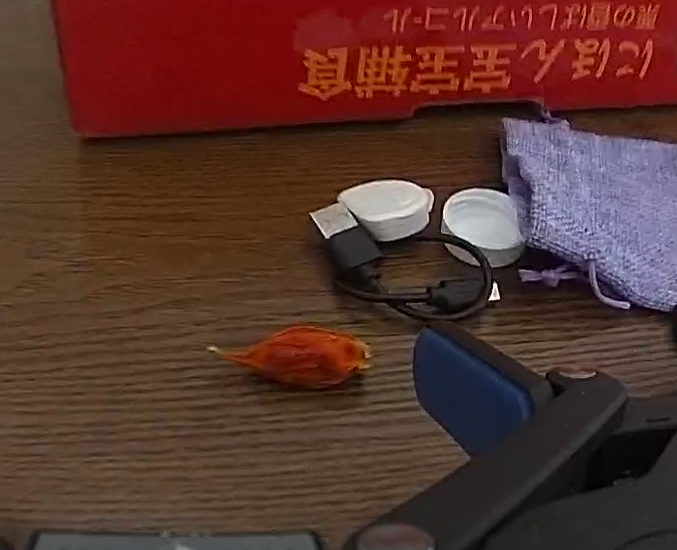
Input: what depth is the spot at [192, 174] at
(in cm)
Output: Roughly 26.5 centimetres.
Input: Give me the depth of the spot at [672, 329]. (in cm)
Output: 19.4 centimetres, roughly.
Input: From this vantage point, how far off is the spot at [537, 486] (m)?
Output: Approximately 0.080 metres.
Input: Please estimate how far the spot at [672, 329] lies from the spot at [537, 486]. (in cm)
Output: Straight line: 13.5 centimetres.
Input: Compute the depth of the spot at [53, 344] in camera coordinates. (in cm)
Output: 20.2 centimetres from the camera.
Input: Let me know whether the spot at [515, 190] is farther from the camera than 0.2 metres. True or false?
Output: True.
